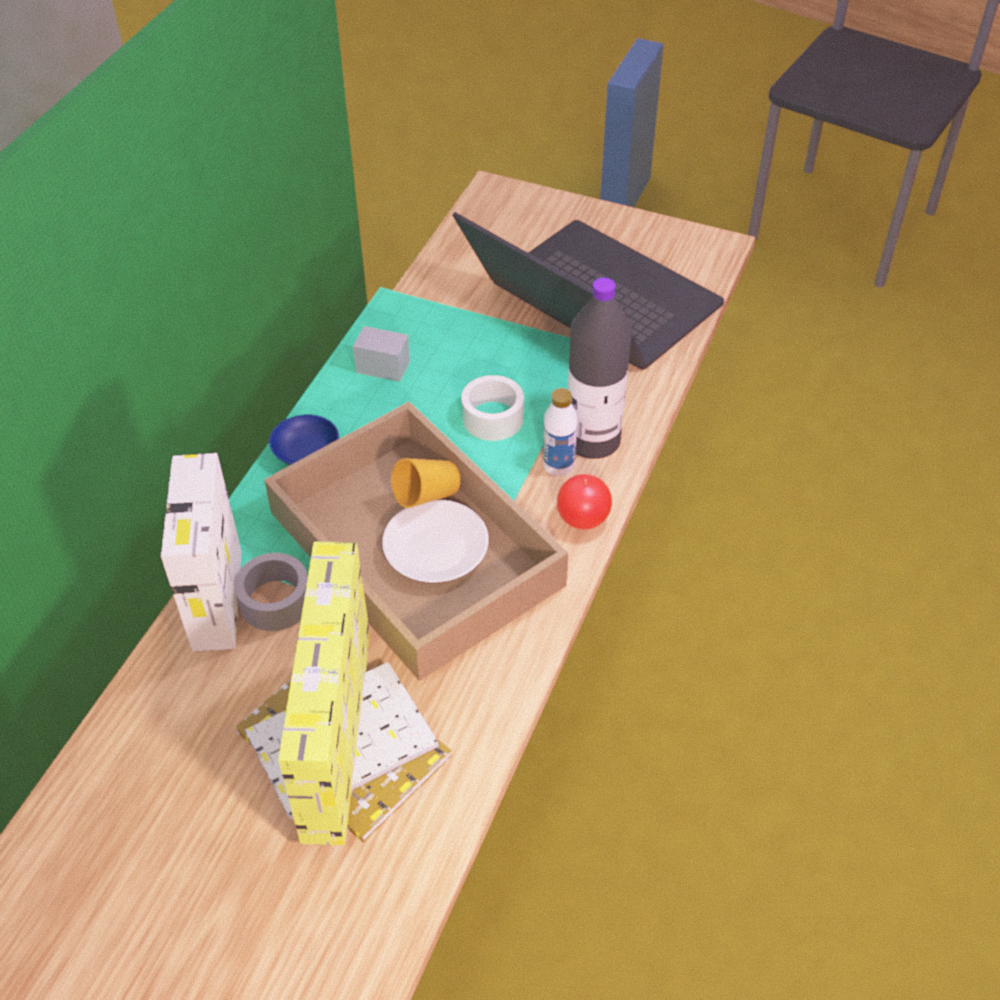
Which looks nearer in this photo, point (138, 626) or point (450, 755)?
point (450, 755)

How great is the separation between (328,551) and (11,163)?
0.667m

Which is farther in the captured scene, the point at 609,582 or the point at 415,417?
the point at 609,582

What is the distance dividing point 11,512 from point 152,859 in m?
0.612

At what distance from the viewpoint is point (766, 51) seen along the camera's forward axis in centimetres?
431.2

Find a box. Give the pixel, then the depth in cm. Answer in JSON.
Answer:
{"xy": [202, 552], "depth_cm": 162.3}

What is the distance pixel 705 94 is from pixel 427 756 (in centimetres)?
306.3

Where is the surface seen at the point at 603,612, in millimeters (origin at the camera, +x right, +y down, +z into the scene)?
(225, 244, 2814)

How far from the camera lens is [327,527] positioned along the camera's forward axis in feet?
6.304

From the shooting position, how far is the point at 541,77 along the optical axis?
4.215m

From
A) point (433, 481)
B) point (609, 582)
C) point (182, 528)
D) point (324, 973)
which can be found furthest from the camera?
point (609, 582)

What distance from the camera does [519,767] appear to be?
2.568 metres

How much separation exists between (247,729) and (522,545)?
1.557 feet

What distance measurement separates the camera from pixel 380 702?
1.700 m

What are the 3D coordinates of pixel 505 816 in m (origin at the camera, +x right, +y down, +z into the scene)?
(0.011, 0.610, 2.499)

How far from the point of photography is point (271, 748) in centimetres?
165.6

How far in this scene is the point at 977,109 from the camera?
13.387ft

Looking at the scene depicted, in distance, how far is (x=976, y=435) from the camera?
10.350 feet
